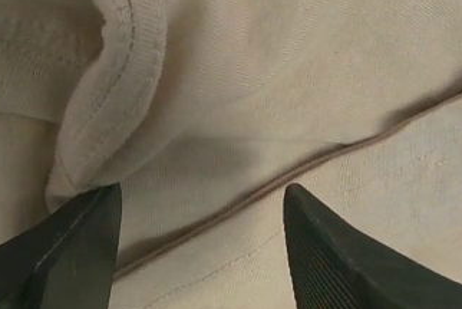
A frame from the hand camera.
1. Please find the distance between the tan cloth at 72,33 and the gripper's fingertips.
5.4 cm
